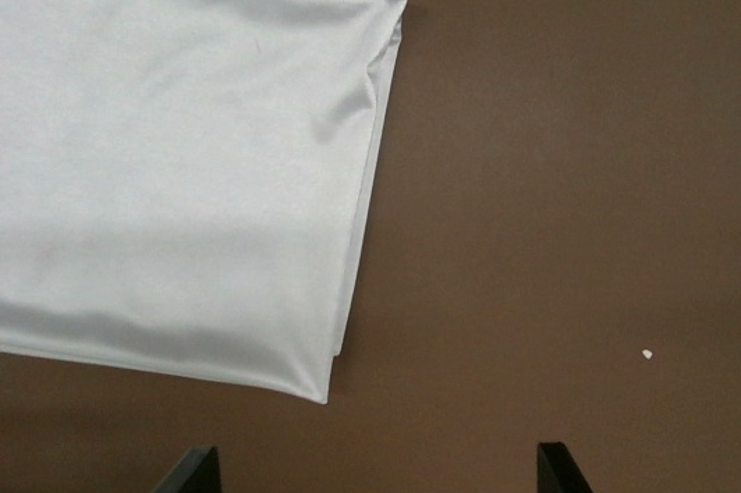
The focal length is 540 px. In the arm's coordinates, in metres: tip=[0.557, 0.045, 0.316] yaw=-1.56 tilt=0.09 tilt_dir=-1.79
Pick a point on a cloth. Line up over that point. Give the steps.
Cloth: at (176, 102)
Where the gripper would land: (367, 272)
Offset right in the image ≈ -0.154 m
Offset up in the image ≈ 0.148 m
Image right, in the arm's axes = (cos(yaw), sin(yaw)) = (cos(-1.56), sin(-1.56)) = (0.011, -1.000)
Image up, in the arm's axes = (-sin(yaw), cos(yaw)) = (1.000, 0.011)
Move = offset right * image right + offset up * image up = -0.154 * (0.011, -1.000) + 0.148 * (1.000, 0.011) = (0.146, 0.156) m
New position = tip + move = (0.557, 0.045) + (0.146, 0.156) = (0.703, 0.201) m
Distance to move = sqrt(0.146^2 + 0.156^2) = 0.214 m
Lined up already (within 0.02 m)? 0.214 >= 0.02, so no
